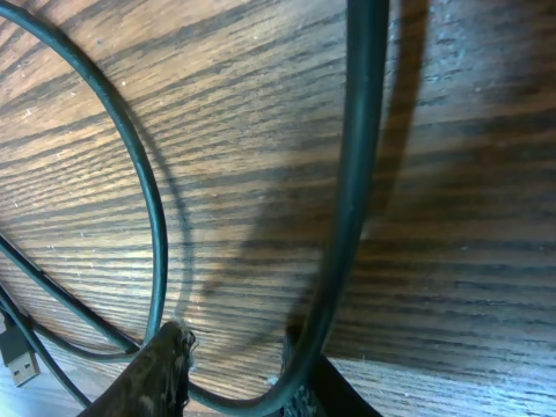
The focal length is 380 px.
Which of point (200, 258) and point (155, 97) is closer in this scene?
point (155, 97)

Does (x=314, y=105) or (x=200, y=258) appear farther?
(x=200, y=258)

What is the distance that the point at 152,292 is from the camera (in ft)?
0.357

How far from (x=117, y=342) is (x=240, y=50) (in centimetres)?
12.6

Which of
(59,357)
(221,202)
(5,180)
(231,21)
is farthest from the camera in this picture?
(59,357)

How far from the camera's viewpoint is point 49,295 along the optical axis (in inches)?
6.21

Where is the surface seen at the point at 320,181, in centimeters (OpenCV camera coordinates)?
(0.8, -0.5, 7.1)

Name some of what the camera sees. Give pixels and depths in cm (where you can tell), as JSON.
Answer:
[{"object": "cables", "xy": [353, 174]}, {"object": "counter", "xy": [521, 233], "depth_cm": 6.1}, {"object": "flat plug", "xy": [17, 352], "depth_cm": 19.2}]

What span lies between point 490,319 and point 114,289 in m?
0.111

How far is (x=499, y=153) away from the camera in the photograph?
5.6cm

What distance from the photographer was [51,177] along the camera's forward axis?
0.110 m

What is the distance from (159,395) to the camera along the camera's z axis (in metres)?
0.061

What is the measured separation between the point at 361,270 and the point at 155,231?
0.051 meters

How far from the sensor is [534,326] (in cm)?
6.8

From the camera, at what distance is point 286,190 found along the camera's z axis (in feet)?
0.247

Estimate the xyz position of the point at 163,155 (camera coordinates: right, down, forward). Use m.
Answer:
(-0.026, -0.012, 0.085)

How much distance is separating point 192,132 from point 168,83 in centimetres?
1.1

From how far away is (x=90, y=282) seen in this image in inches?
5.24
